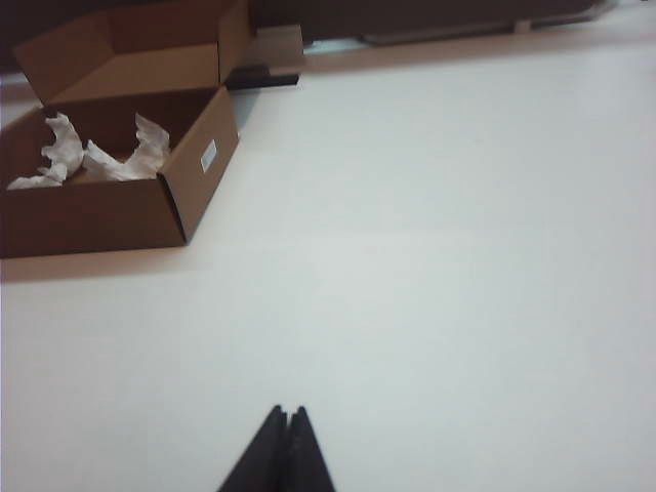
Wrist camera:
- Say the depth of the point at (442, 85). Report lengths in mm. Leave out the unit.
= 546
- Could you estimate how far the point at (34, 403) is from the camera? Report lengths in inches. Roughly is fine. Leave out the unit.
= 10
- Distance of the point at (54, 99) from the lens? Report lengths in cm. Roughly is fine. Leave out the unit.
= 48
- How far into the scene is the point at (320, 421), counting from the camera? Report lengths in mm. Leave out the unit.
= 223
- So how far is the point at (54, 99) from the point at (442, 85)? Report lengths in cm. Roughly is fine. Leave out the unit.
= 42
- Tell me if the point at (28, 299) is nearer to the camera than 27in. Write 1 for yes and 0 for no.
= 1
